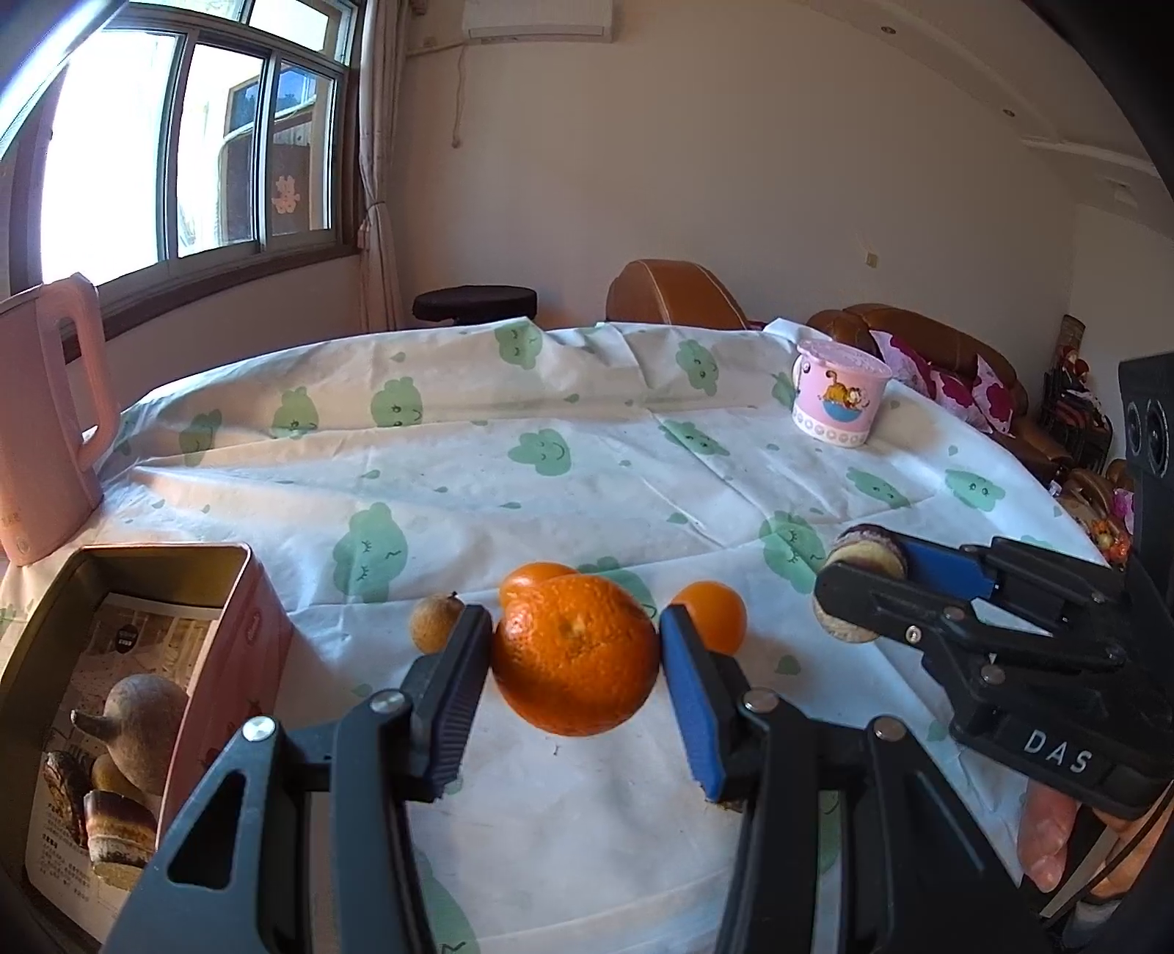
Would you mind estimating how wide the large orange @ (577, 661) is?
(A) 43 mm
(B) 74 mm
(A)
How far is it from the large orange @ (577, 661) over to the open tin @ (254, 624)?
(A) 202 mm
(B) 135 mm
(B)
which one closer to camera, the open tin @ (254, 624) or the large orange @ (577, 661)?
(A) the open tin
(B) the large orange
(B)
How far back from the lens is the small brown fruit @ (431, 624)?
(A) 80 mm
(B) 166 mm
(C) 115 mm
(B)
